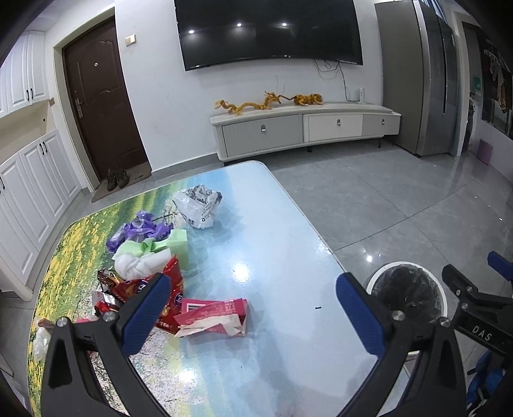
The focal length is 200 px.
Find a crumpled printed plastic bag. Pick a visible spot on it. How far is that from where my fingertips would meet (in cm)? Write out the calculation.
Where the fingertips would meet: at (253, 267), depth ≈ 13.1 cm
Crumpled printed plastic bag: at (200, 205), depth ≈ 28.9 cm
Forward = object depth - fingertip depth = 28.9 - 13.1 = 15.8 cm
Right of the fingertips ≈ -7.9 cm
Down from the fingertips ≈ -5.1 cm
Distance = sqrt(forward^2 + right^2 + down^2) = sqrt(15.8^2 + (-7.9)^2 + (-5.1)^2) = 18.4 cm
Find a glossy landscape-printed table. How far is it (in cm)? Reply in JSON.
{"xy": [282, 256], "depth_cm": 24.0}
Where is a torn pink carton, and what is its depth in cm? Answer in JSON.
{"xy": [214, 315], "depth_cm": 16.5}
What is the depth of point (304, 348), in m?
0.151
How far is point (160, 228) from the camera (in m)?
0.244
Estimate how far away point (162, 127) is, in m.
1.339
